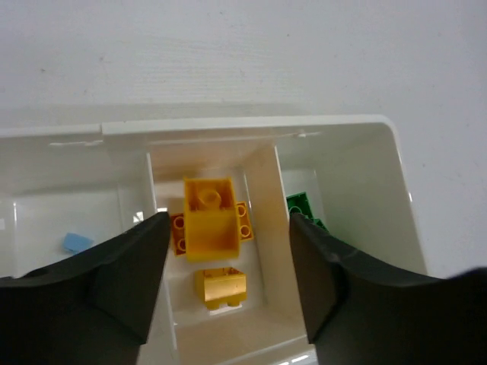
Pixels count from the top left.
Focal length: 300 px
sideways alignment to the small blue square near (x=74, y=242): 11.0 cm left
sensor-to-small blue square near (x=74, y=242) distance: 20.0 cm
